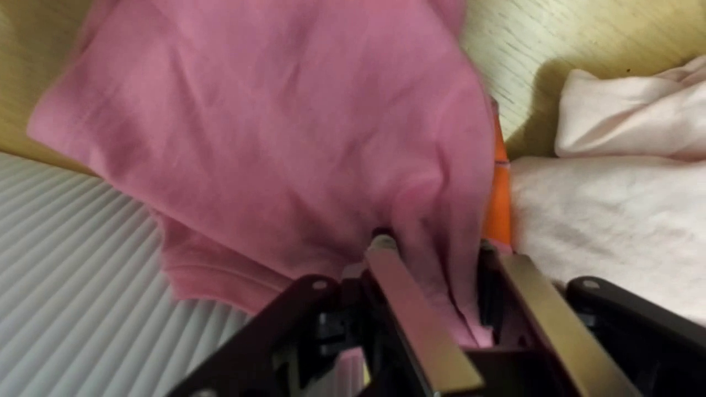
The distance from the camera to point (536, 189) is 170mm.
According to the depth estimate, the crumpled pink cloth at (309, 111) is 160mm from the camera.
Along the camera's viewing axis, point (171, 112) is 160mm out.
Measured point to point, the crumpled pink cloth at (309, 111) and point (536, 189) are 100mm apart.
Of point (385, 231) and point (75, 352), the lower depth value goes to point (75, 352).
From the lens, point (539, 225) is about 166mm away.
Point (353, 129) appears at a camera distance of 159mm.
